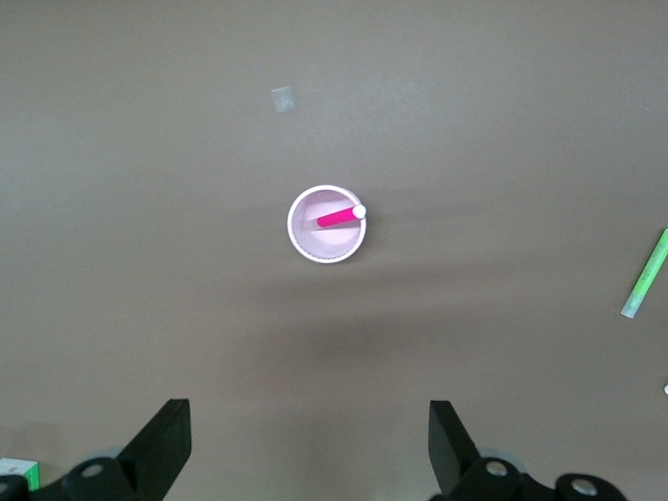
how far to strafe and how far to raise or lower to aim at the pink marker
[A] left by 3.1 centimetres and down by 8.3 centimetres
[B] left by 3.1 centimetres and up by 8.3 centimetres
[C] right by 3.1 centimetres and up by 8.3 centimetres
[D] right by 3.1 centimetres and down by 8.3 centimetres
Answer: C
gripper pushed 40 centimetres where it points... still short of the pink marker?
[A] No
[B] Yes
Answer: A
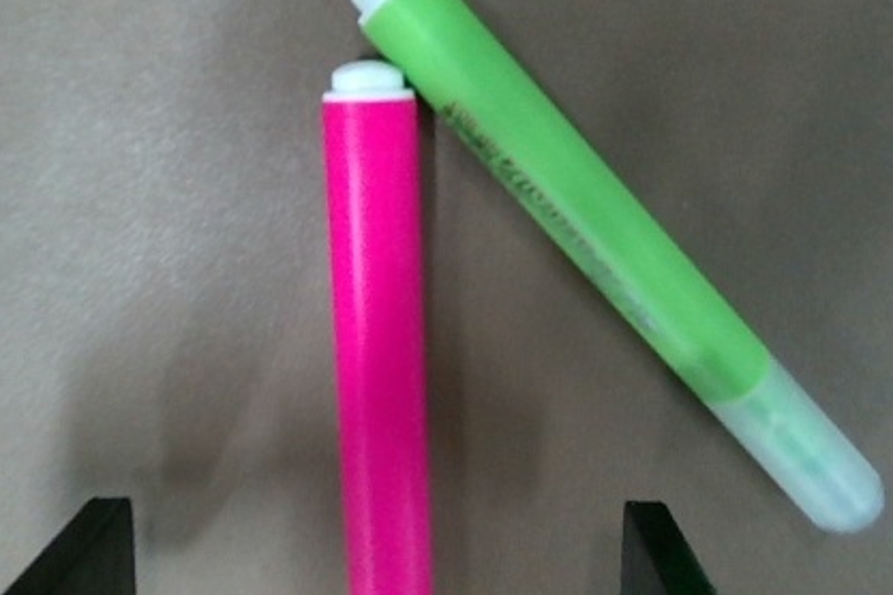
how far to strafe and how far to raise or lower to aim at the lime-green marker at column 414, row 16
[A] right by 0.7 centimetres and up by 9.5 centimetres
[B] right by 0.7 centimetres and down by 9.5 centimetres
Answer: A
